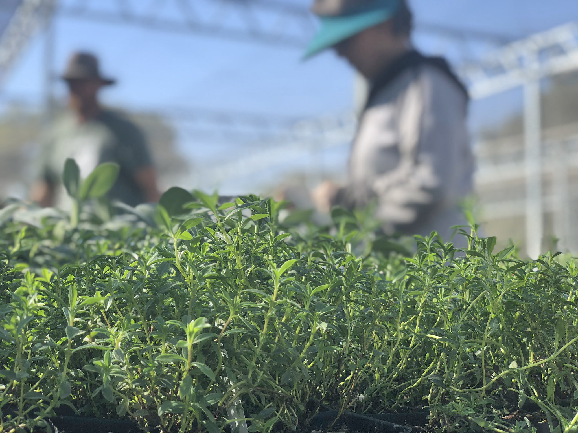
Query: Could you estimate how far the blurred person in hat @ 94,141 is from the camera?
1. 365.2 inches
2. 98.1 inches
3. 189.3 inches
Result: 3
